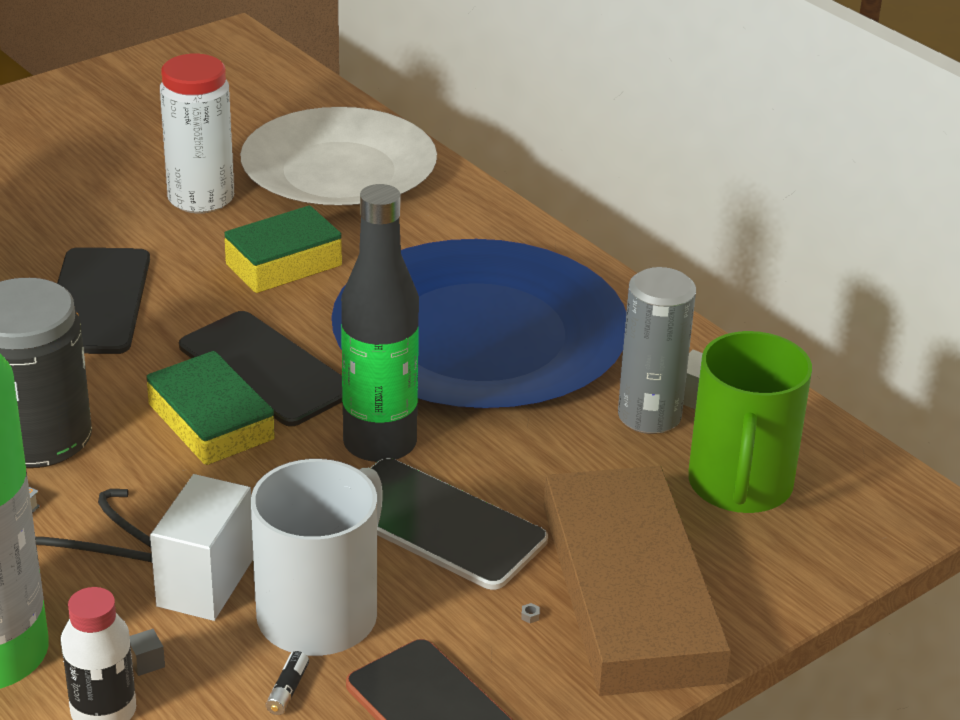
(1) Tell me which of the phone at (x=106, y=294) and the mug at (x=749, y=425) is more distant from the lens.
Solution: Of the pair the phone at (x=106, y=294) and the mug at (x=749, y=425), the one farther out is the phone.
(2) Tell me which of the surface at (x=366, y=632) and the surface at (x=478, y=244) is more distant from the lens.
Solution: Of the pair the surface at (x=366, y=632) and the surface at (x=478, y=244), the one farther out is the surface at (x=478, y=244).
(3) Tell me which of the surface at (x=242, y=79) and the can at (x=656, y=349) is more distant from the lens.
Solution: Of the pair the surface at (x=242, y=79) and the can at (x=656, y=349), the one farther out is the surface at (x=242, y=79).
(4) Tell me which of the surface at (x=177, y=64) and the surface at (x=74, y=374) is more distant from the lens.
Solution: Of the pair the surface at (x=177, y=64) and the surface at (x=74, y=374), the one farther out is the surface at (x=177, y=64).
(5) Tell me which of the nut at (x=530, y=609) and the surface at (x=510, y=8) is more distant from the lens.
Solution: Of the pair the nut at (x=530, y=609) and the surface at (x=510, y=8), the one farther out is the surface at (x=510, y=8).
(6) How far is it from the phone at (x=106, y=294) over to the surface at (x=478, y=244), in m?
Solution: A straight line from the phone at (x=106, y=294) to the surface at (x=478, y=244) would be 0.34 metres long.
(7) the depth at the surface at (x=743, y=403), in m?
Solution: The surface at (x=743, y=403) appears at a camera distance of 1.48 metres.
